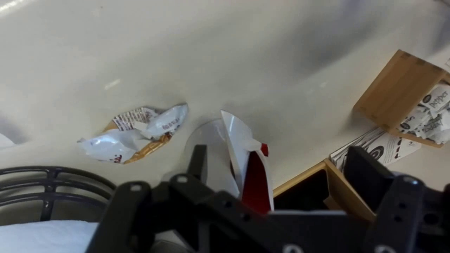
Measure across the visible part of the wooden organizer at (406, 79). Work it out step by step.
Physical size ≈ 9.2 cm
Edges: (394, 134), (427, 62)
Size in the image = sqrt((427 - 394)^2 + (134 - 62)^2) = 79 px
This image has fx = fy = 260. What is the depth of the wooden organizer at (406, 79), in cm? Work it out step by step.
Distance = focal length * physical size / size in the image = 260 * 9.2 / 79 = 30.3 cm
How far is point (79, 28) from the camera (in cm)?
18.0
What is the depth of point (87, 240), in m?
0.217
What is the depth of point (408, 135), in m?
0.342
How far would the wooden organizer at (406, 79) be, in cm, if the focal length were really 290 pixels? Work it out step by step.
Distance = focal length * physical size / size in the image = 290 * 9.2 / 79 = 33.8 cm
